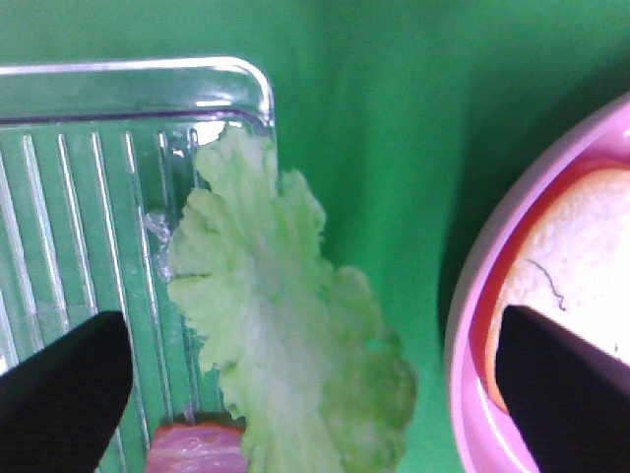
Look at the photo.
How much space is there between your fingertips and the bread at [569, 268]? Give it in cm. A rough figure will do.
10 centimetres.
